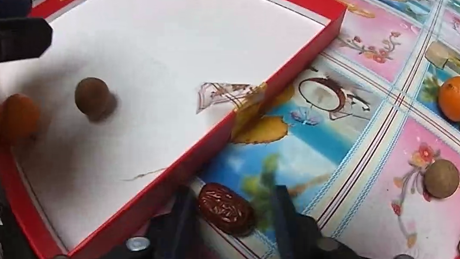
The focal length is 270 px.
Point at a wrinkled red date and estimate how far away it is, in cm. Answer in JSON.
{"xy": [223, 207], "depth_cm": 11.1}
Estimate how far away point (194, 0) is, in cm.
23.5
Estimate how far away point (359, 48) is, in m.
0.202
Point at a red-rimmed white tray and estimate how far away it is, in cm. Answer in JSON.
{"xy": [162, 23], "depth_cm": 21.1}
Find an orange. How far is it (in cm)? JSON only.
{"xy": [458, 99], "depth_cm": 13.4}
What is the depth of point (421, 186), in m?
0.124
